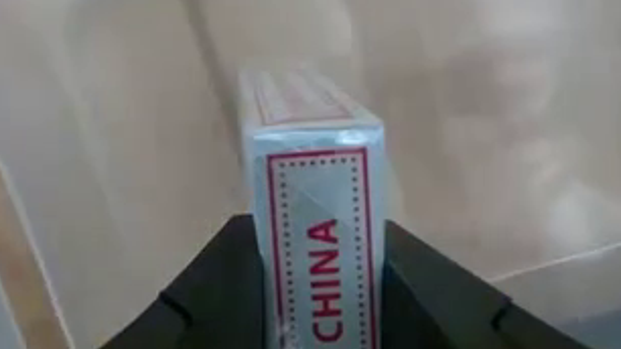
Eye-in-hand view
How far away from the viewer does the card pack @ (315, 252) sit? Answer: 0.088 metres.
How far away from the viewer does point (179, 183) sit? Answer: 0.199 metres.
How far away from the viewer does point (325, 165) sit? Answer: 0.086 metres.
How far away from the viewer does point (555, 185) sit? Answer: 0.206 metres.
